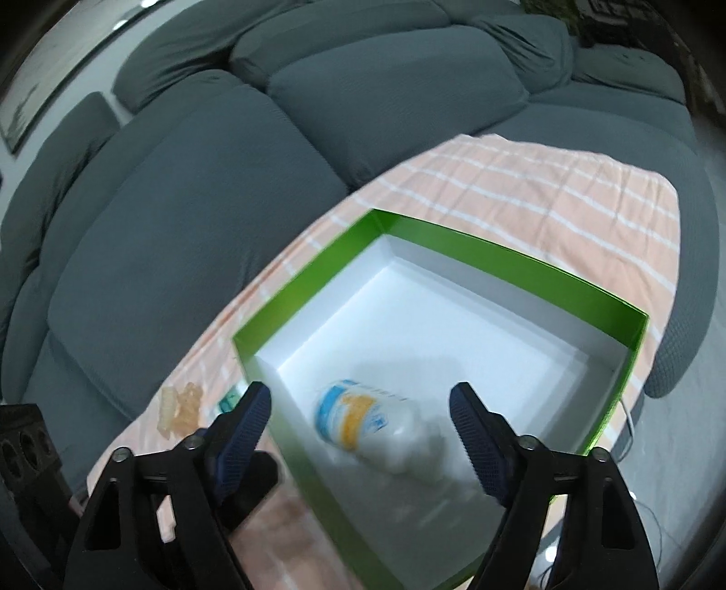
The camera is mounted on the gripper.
the surface at (203, 94) depth (from camera)	41.8 centimetres
farther from viewpoint the surface at (434, 367) vs the surface at (370, 92)	The surface at (370, 92)
depth of the surface at (561, 430)	14.6 centimetres
proximity winner the surface at (559, 306) vs the surface at (199, 284)	The surface at (559, 306)
the surface at (229, 274) distance to camera	44.5 centimetres
distance from the surface at (199, 284) to the surface at (561, 430)	52.4 centimetres
